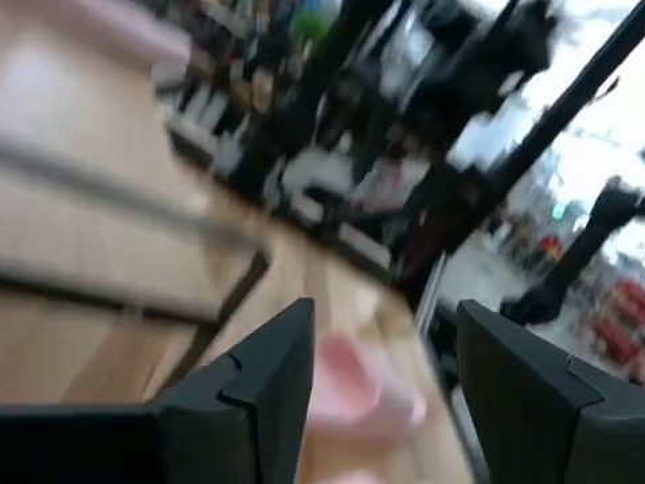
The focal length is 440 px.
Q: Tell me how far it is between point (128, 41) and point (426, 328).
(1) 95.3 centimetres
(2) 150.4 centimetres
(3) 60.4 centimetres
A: 3
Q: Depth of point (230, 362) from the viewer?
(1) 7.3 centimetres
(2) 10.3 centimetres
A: 1
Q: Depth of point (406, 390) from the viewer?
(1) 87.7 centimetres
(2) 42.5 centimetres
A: 2
